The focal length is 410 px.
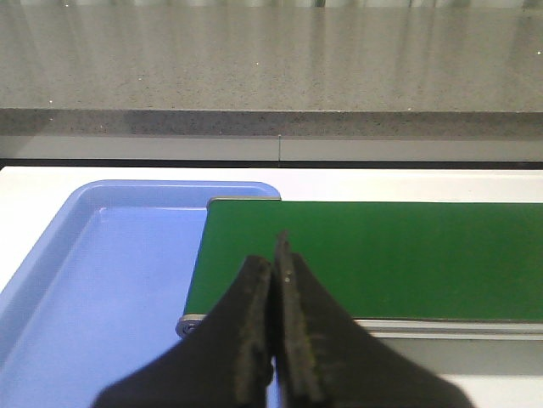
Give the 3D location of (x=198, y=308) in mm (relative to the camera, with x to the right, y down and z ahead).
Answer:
(-59, 97, 329)

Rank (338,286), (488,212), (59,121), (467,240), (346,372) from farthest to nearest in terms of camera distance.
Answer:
(59,121)
(488,212)
(467,240)
(338,286)
(346,372)

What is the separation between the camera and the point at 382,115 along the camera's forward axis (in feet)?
1.87

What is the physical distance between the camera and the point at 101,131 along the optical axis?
0.59 m

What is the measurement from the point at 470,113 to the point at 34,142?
614mm

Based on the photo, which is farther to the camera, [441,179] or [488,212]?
[441,179]

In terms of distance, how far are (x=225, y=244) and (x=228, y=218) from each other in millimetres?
36

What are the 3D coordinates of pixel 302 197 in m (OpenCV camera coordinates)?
(0.041, 0.017, 0.562)

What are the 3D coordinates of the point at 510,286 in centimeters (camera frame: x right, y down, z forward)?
(19.6, 8.4, 34.6)

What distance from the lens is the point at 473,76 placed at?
664 millimetres

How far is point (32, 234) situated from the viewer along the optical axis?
1.644 ft

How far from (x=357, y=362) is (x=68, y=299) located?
1.385 feet

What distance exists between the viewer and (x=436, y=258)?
0.37 m

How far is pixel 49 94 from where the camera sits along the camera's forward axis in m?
0.61

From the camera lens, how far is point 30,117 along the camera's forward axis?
0.58m

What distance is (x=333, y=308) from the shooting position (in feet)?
0.28

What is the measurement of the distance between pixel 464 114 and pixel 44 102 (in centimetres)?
58.1

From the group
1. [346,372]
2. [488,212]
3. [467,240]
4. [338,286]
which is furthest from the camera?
[488,212]

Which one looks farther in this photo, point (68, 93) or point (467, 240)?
point (68, 93)

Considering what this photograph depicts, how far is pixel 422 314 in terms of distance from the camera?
32.6cm

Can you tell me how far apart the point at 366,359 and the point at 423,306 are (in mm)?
292

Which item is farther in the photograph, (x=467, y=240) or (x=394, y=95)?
(x=394, y=95)

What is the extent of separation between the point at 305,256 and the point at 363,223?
0.07 m
